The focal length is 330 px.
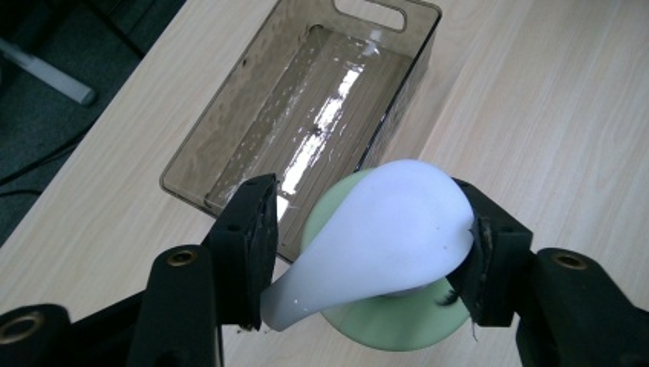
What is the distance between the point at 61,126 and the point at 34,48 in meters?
0.408

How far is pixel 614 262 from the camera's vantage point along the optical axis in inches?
11.26

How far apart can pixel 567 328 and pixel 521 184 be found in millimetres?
303

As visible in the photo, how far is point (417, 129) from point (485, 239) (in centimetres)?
28.9

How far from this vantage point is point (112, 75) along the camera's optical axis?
1.212m

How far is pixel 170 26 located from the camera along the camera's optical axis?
0.446 meters

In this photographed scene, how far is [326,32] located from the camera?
40.0cm

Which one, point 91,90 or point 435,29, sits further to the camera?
point 91,90

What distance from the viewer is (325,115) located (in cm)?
36.9

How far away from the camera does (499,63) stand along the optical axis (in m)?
0.357

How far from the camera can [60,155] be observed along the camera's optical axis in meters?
1.144

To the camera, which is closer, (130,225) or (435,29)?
(435,29)

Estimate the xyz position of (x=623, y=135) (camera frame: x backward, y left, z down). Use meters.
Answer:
(-0.316, -0.286, -0.046)

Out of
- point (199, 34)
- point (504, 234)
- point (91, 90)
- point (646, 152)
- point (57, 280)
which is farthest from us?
point (91, 90)

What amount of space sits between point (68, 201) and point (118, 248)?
3.84 inches

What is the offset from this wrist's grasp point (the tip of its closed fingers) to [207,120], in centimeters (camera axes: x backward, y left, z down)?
(-19.7, 11.9, -6.7)

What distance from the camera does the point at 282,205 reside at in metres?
0.347

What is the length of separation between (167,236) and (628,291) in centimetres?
43.5

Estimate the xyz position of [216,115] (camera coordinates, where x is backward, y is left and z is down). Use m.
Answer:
(-0.320, 0.104, -0.066)

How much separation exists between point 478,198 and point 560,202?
0.281 meters

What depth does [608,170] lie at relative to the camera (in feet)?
1.012

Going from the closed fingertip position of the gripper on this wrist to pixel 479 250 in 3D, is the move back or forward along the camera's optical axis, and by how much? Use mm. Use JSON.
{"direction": "back", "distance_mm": 36}

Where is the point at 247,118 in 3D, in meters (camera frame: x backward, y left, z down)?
(-0.368, 0.086, -0.072)

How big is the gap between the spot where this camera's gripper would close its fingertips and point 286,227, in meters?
0.234

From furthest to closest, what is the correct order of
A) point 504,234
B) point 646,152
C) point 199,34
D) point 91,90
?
point 91,90
point 199,34
point 646,152
point 504,234

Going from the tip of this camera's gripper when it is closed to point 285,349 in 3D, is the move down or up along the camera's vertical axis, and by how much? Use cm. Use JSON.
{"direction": "down", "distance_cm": 14.7}

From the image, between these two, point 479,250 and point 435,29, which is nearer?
point 479,250
